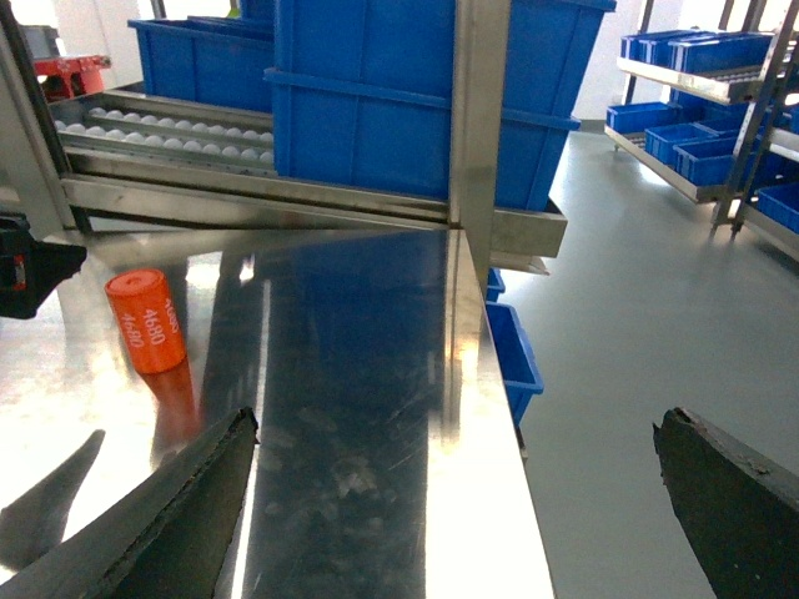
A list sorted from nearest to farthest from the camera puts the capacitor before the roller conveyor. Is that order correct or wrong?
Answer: correct
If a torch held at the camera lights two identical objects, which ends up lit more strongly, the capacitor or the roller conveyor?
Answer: the capacitor
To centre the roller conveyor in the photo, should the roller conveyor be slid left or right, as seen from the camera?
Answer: right
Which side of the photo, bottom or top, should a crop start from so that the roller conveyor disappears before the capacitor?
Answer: top
